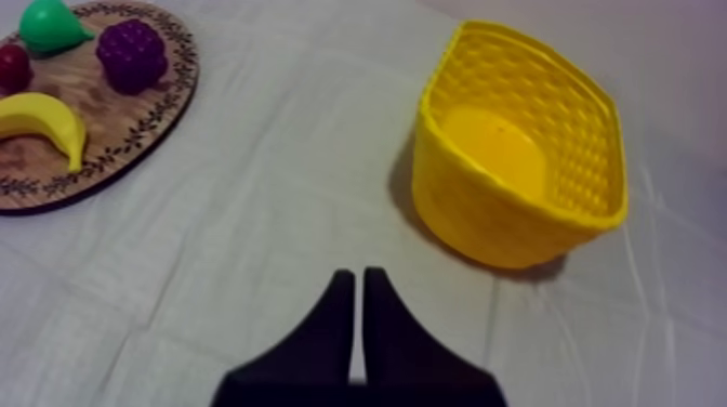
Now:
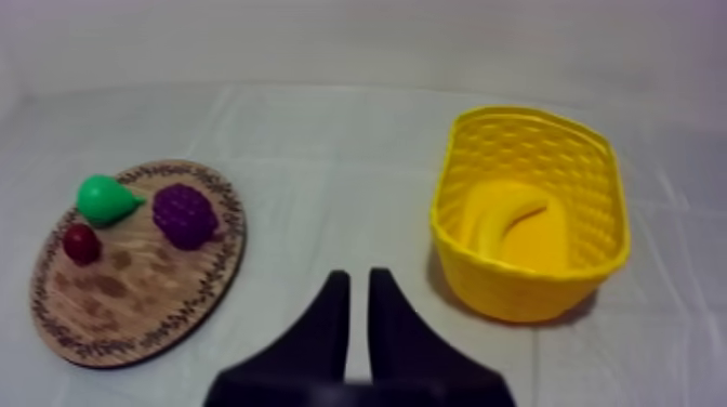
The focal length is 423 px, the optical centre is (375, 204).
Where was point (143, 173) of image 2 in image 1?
[100, 10]
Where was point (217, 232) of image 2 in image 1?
[163, 80]
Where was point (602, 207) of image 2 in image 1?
[592, 166]
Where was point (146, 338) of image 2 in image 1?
[52, 183]
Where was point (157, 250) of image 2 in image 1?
[91, 89]
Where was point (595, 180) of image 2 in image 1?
[590, 138]
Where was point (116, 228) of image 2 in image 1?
[53, 61]
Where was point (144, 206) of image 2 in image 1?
[90, 41]
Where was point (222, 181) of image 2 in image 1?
[183, 30]
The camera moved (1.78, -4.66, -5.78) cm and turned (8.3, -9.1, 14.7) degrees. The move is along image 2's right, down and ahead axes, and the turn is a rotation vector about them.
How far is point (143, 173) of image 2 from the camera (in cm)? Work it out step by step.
Match in image 1: (100, 10)
Lens distortion: too large to triangulate
Estimated depth ≈ 51.5 cm
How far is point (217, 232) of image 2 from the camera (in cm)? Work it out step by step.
Match in image 1: (163, 80)
Lens distortion: too large to triangulate
Estimated depth ≈ 44.3 cm
